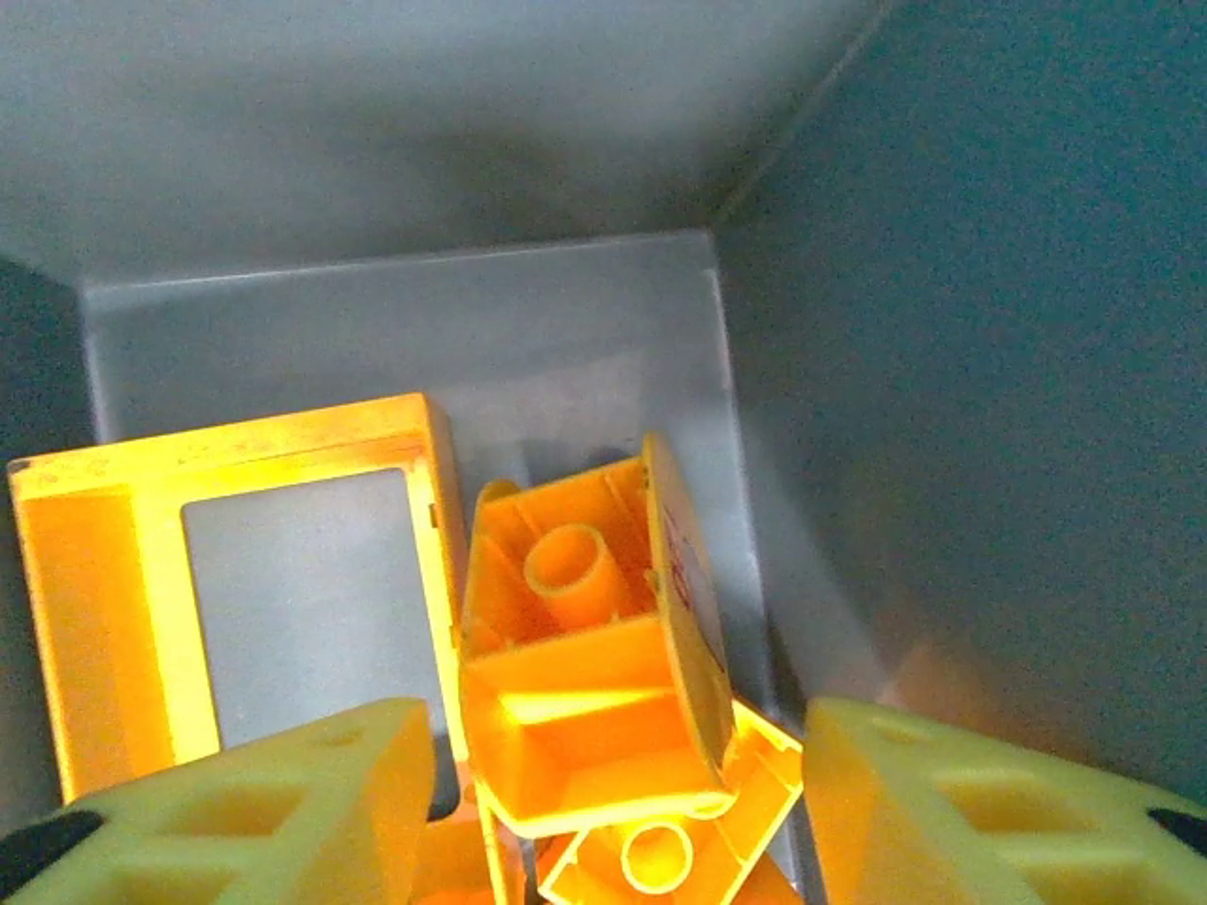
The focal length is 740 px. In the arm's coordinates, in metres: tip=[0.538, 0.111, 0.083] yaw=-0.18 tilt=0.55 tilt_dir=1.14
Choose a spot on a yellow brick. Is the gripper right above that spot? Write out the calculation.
Yellow brick: at (585, 660)
Going straight down, the gripper lands at: (605, 712)
Error right in the picture ≈ -0.003 m
Error up in the picture ≈ 0.008 m
Picture right, in the arm's axes = (cos(yaw), sin(yaw)) = (cos(-0.18), sin(-0.18)) = (0.984, -0.179)
Picture up, in the arm's axes = (-sin(yaw), cos(yaw)) = (0.179, 0.984)
Move = error right · picture right + error up · picture up = -0.003 · (0.984, -0.179) + 0.008 · (0.179, 0.984) = (-0.002, 0.008) m
Goal = tip + move = (0.538, 0.111) + (-0.002, 0.008) = (0.536, 0.119) m
Length of the move = √((-0.002)² + 0.008²) = 0.008 m
Lined up (within 0.02 m)? 0.008 < 0.02, so yes
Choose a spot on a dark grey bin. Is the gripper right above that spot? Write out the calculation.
Dark grey bin: at (415, 340)
Going straight down, the gripper lands at: (605, 712)
Error right in the picture ≈ -0.032 m
Error up in the picture ≈ 0.063 m
Picture right, in the arm's axes = (cos(yaw), sin(yaw)) = (cos(-0.18), sin(-0.18)) = (0.984, -0.179)
Picture up, in the arm's axes = (-sin(yaw), cos(yaw)) = (0.179, 0.984)
Move = error right · picture right + error up · picture up = -0.032 · (0.984, -0.179) + 0.063 · (0.179, 0.984) = (-0.020, 0.068) m
Goal = tip + move = (0.538, 0.111) + (-0.020, 0.068) = (0.518, 0.179) m
Length of the move = √((-0.020)² + 0.068²) = 0.071 m
Lined up (within 0.02 m)? 0.071 ≥ 0.02, so no
